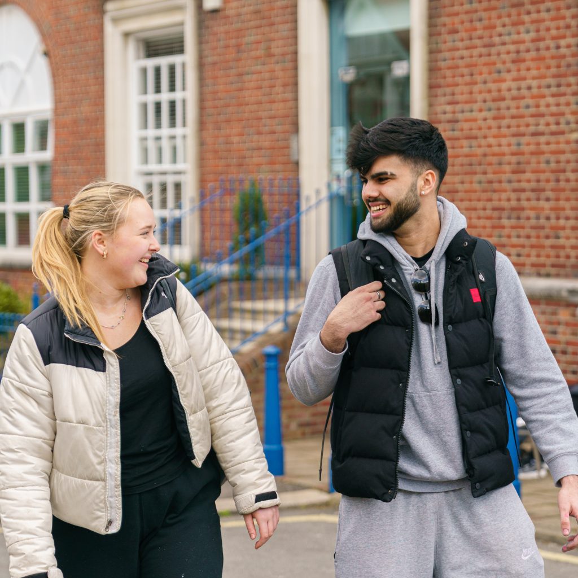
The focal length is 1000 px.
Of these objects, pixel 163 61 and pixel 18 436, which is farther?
pixel 163 61

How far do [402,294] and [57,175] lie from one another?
1188 cm

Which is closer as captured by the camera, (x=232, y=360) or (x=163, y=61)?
(x=232, y=360)

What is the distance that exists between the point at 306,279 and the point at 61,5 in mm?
5967

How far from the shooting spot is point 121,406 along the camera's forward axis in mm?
3195

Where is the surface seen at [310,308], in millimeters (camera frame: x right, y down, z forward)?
(70, 64, 3301)

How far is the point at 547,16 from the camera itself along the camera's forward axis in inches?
354

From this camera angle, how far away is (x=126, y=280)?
3.28 meters

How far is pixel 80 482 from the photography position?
10.3 feet

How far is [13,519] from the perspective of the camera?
3.05m

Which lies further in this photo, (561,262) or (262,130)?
(262,130)

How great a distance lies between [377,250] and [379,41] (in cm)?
787

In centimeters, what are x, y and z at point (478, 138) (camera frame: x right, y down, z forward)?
(179, -143, 948)

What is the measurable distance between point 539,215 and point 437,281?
6.19 m

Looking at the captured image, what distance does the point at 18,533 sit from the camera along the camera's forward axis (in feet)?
9.93

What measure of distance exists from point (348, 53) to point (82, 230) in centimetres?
812

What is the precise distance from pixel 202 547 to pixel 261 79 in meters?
8.66

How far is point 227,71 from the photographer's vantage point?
1176 centimetres

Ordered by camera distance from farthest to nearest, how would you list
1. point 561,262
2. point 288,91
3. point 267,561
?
point 288,91
point 561,262
point 267,561

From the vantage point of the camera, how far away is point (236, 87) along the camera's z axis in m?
11.7

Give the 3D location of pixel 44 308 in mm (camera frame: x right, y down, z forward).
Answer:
(-801, 64, 3281)

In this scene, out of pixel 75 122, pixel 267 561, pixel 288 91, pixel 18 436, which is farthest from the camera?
pixel 75 122

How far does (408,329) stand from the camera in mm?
3127
